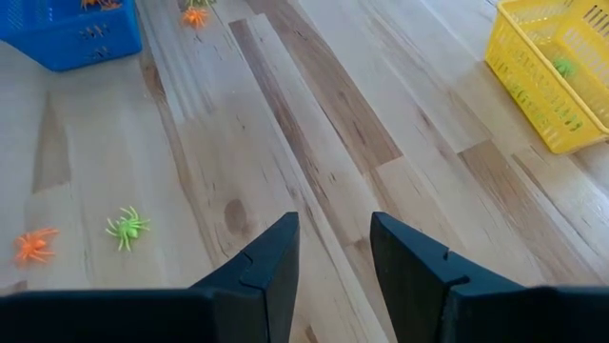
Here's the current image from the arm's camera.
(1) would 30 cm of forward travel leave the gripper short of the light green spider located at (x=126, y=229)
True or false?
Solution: False
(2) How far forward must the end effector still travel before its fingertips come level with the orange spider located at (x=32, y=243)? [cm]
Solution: 10.5 cm
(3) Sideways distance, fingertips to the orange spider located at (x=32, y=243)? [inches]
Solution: Left: 8.9 in
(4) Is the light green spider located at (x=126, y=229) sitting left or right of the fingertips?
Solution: Left
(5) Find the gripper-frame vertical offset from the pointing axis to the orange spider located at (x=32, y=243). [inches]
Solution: Down: 3.1 in
